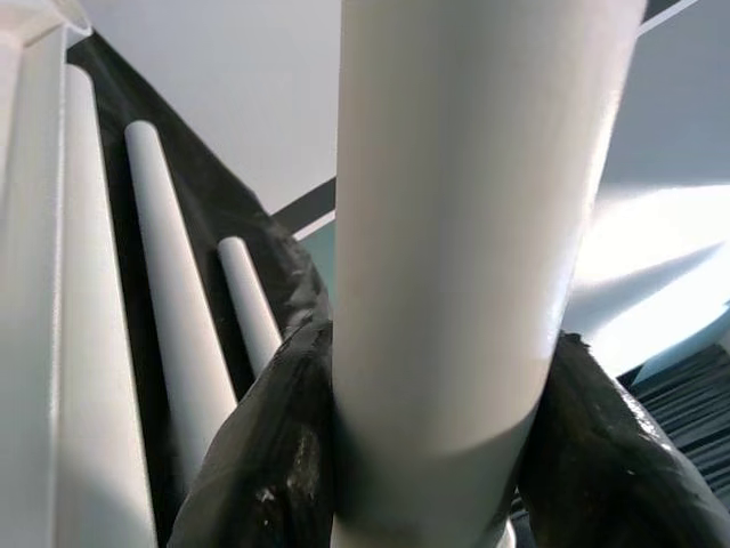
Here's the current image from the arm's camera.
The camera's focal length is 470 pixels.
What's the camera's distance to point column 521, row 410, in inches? 2.5
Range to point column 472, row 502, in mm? 68
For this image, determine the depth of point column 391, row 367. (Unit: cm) 6.1
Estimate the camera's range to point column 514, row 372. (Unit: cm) 6.1
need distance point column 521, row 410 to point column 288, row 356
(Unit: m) 0.036
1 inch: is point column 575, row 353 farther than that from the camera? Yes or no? Yes
